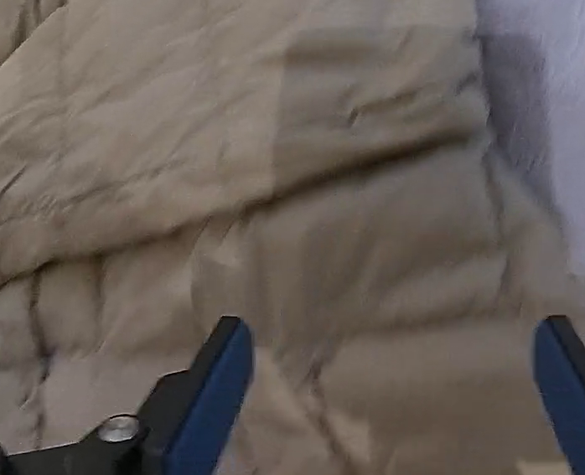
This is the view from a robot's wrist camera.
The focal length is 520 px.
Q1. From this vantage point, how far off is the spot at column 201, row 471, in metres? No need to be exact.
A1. 0.09 meters

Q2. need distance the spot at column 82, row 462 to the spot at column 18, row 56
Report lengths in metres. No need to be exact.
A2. 0.29 meters

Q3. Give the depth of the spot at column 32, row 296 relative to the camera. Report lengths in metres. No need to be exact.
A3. 0.26 meters

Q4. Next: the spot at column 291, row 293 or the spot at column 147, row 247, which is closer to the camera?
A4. the spot at column 291, row 293

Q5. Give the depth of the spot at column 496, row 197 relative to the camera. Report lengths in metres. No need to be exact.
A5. 0.14 meters

